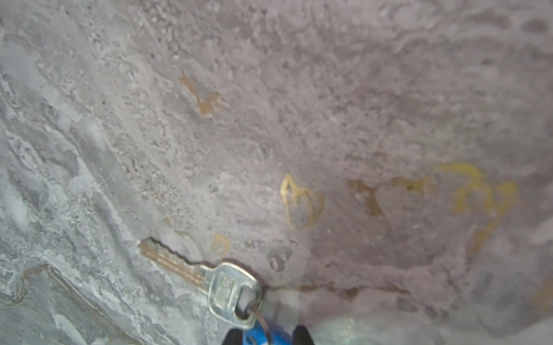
- For this photo, is point (321,164) or the silver key at (222,289) closer to the camera?
- Point (321,164)
- distance from point (504,269) to the silver key at (222,289)? No need to be exact. Don't use digits.
- Nine centimetres
- Estimate depth: point (71,113). No need to be exact. Don't use digits.
- Ten centimetres
- Depth estimate for point (504,269), please. No need to be exact. Don't use digits.
- Seven centimetres
- Of point (528,121) and point (176,239), which is a longer way from the camera?
- Point (176,239)
- which is nearer, point (304,305) or point (524,245)
- Point (524,245)
- I'm wondering how far point (524,245) is from point (528,121). No need to be exact. Don't use digits.
- Three centimetres
